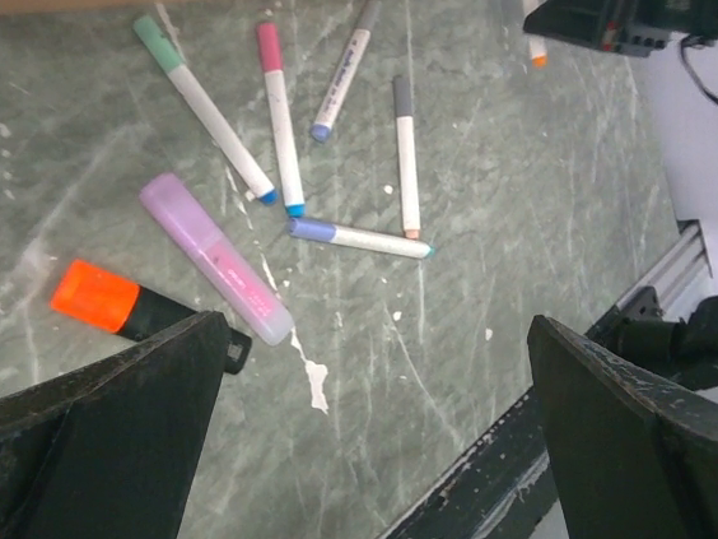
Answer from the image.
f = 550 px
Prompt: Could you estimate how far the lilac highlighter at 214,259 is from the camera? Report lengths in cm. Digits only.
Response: 31.3

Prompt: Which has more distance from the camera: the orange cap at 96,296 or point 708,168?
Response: point 708,168

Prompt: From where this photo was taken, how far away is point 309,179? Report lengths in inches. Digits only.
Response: 14.7

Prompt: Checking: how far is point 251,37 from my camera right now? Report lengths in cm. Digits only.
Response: 35.1

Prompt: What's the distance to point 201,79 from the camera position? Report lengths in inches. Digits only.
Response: 13.0

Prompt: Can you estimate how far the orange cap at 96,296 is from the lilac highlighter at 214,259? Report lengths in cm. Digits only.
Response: 6.3

